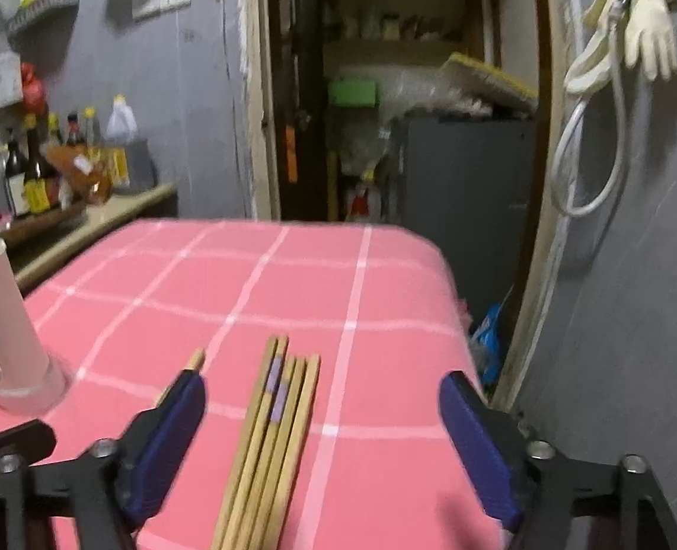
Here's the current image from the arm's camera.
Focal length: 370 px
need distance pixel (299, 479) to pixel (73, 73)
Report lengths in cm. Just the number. 112.6
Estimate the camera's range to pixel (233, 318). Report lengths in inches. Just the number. 12.4
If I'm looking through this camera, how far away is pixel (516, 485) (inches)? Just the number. 2.5
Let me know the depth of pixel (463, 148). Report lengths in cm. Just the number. 105.6
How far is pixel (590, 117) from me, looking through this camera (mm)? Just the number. 612
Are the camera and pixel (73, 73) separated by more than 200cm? No.
